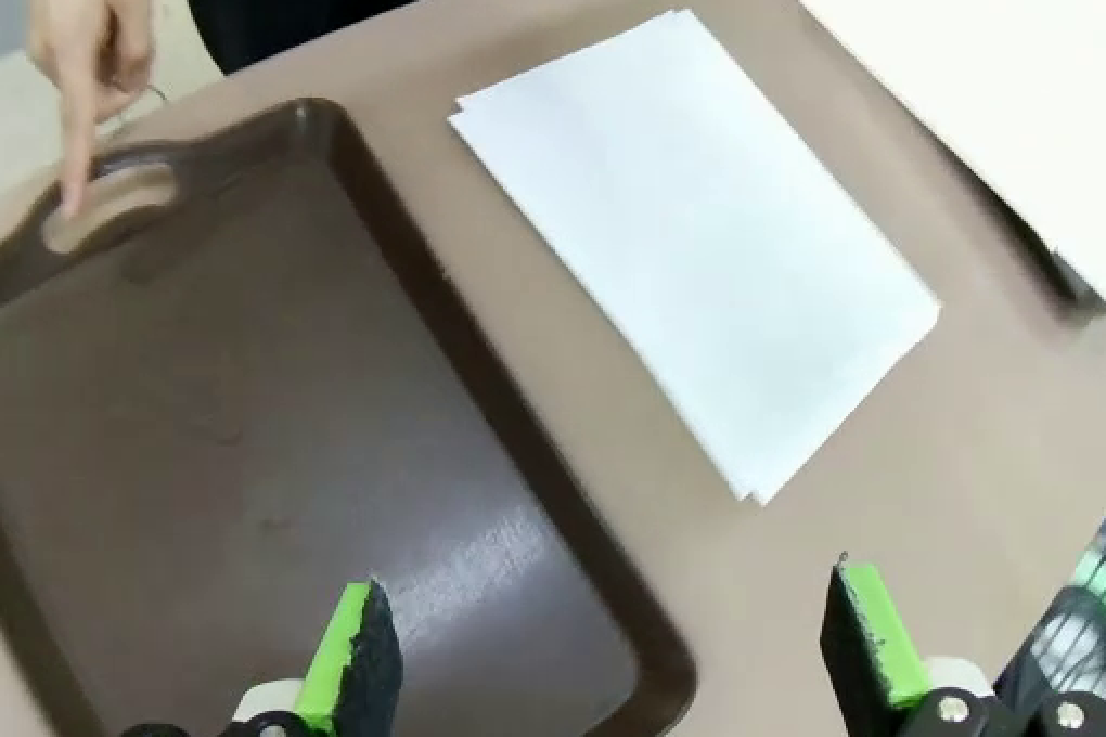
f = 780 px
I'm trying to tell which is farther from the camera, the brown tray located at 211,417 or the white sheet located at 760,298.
It would be the white sheet.
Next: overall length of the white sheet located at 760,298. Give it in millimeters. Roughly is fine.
Somewhere around 298 mm.
